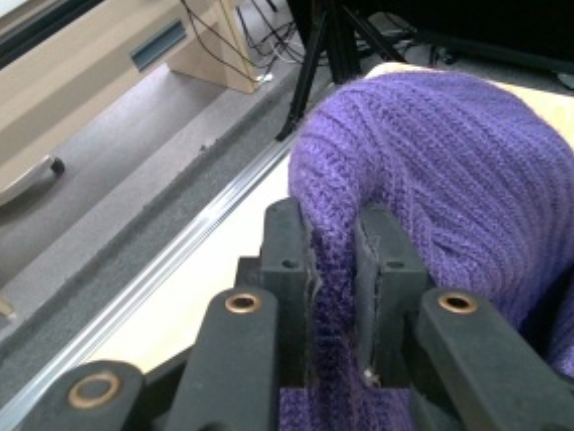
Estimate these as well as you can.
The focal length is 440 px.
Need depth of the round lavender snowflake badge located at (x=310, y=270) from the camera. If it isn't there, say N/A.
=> N/A
Which is closer to where the photo was taken from, the point at (x=448, y=117) or the point at (x=383, y=7)?
=> the point at (x=448, y=117)
Depth ordering question: the beanie located at (x=458, y=170) in front of the point at (x=148, y=39) relative to the camera? Write 1 for yes and 0 for no. If it isn't there, say N/A.
=> 1
